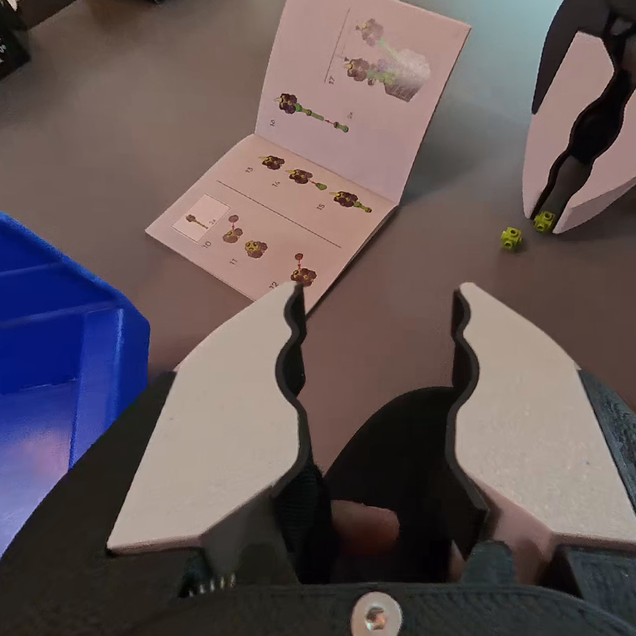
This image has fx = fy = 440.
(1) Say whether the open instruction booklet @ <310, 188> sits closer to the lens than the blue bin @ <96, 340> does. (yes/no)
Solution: No.
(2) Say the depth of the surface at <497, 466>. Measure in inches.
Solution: 2.7 in.
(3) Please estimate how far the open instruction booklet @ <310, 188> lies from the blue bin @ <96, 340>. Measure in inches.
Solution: 6.0 in.
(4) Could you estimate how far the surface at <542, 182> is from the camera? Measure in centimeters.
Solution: 22.4 cm.
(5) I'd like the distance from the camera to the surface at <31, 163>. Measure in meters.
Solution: 0.331 m.
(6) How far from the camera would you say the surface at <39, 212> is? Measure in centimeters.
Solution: 30.7 cm.
